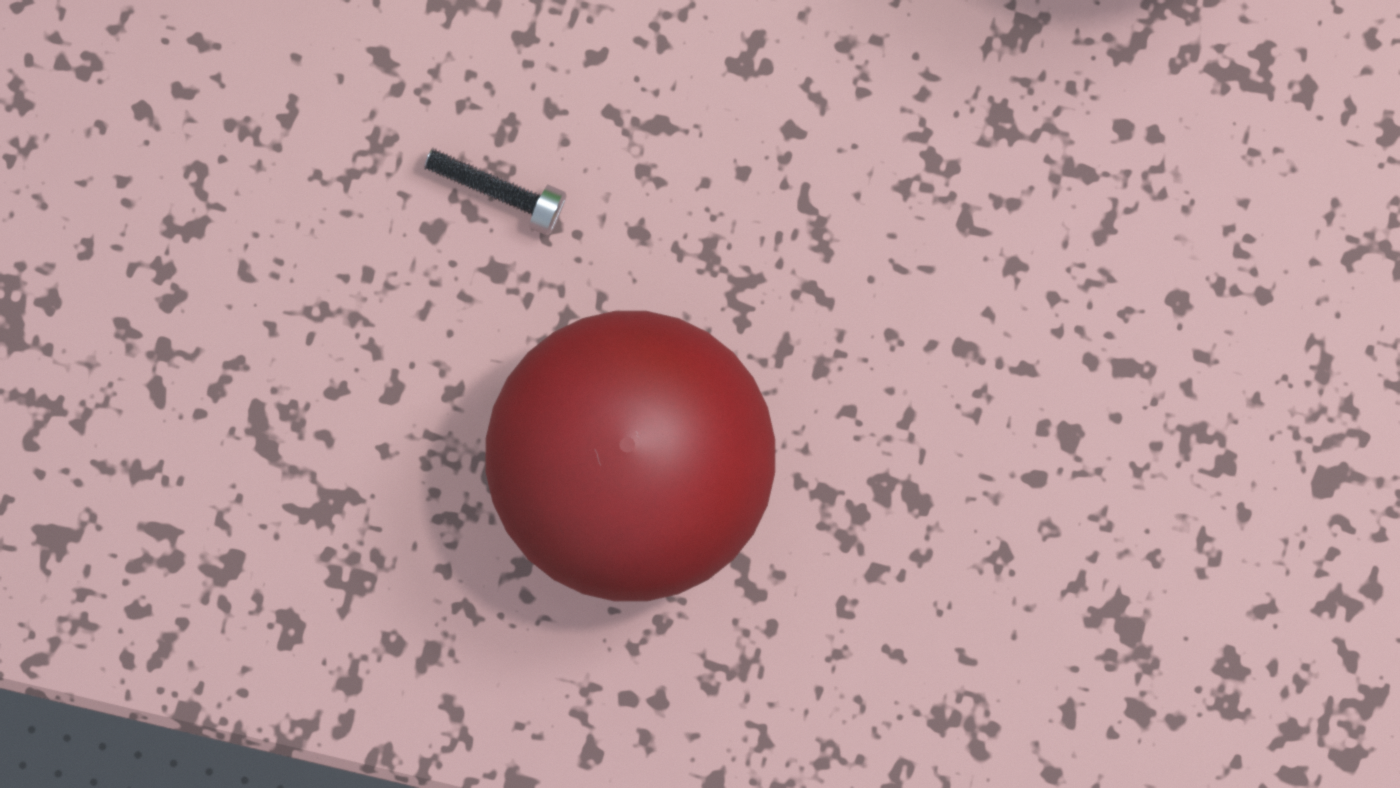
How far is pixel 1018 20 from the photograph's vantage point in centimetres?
110.8

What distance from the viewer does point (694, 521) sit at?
41.33 inches

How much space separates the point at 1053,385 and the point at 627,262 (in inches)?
3.49

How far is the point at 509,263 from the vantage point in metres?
1.10

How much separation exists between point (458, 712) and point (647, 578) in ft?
0.20

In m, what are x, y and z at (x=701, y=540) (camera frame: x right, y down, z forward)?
(0.000, 0.028, 1.053)

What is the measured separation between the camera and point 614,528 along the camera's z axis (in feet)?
3.44

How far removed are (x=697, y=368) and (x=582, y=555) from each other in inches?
1.65

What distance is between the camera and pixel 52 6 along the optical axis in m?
1.11

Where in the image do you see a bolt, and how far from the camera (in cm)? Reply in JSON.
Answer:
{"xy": [501, 189], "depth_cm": 109.9}

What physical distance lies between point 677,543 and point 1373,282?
0.16 meters

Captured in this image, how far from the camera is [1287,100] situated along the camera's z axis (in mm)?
1106

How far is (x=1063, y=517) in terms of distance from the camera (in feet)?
3.60

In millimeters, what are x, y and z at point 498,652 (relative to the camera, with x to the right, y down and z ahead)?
(-40, 51, 1098)

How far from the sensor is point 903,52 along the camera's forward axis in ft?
3.63
